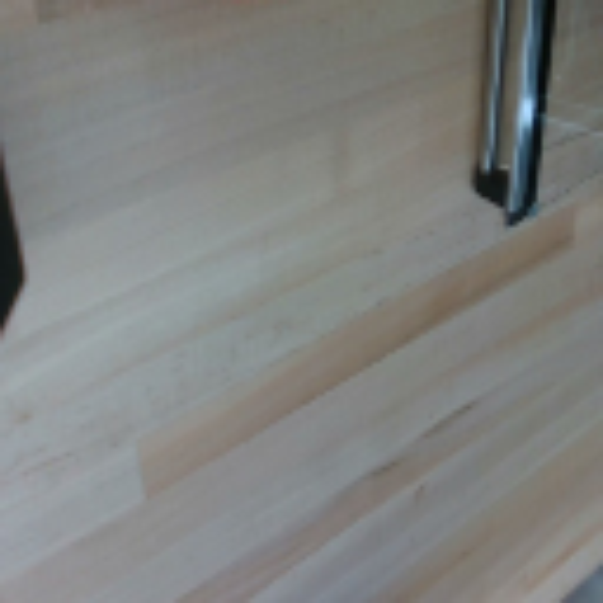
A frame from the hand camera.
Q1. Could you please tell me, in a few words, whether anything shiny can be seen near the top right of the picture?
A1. Yes, something shiny is there.

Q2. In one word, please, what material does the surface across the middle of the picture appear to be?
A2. Wood

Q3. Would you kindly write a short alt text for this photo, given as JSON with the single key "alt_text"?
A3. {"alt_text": "A blurry close-up of a pale wooden surface made of joined strips, with shiny metal bars at the upper right and a dark object at the left edge."}

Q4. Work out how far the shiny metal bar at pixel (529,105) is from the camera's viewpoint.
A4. 39.4 cm

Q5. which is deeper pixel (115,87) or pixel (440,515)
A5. pixel (440,515)

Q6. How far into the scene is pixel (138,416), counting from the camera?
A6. 36.4 cm

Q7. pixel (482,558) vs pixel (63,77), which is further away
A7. pixel (482,558)

